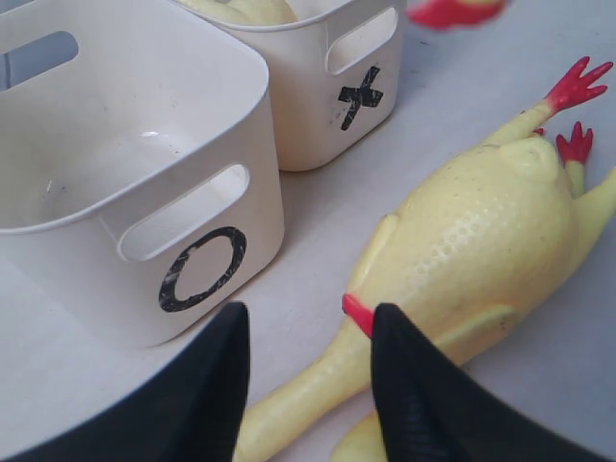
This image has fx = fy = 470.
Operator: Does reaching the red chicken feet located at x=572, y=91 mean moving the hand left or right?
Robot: Right, no doubt.
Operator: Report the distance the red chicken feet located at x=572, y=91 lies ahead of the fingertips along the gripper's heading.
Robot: The red chicken feet located at x=572, y=91 is 20.4 cm ahead.
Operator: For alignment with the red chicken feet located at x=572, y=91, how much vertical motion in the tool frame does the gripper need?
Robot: That's 3.6 cm up, gripper frame.
